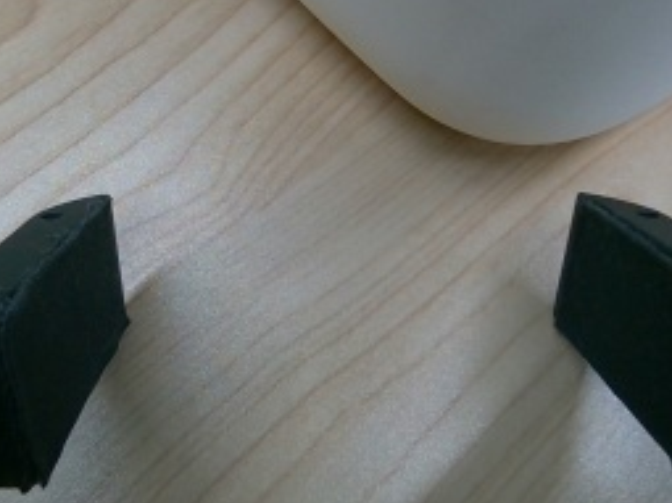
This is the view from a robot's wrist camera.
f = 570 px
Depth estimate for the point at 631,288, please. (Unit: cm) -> 8.2
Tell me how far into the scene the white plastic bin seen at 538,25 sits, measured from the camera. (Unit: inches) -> 3.3
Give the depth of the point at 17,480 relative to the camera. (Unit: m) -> 0.068
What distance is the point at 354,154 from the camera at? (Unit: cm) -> 12.1
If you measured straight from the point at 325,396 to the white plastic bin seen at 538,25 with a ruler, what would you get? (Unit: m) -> 0.068
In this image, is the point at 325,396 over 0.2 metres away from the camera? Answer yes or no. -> no
